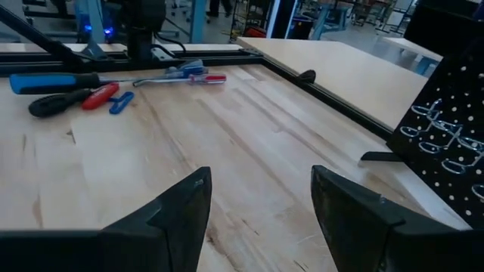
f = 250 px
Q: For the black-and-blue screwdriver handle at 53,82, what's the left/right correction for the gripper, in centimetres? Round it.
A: About 32 centimetres left.
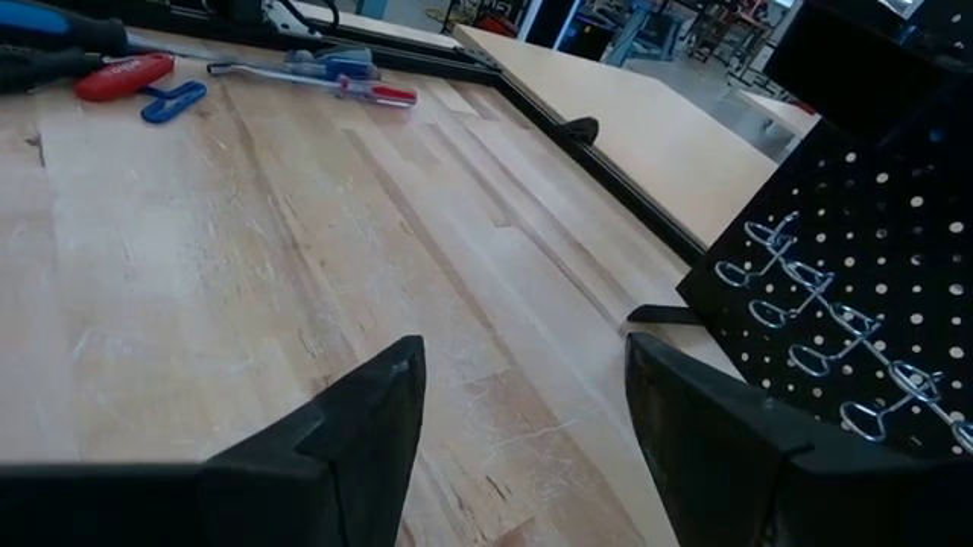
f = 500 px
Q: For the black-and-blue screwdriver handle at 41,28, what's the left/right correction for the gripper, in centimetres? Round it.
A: About 33 centimetres left.
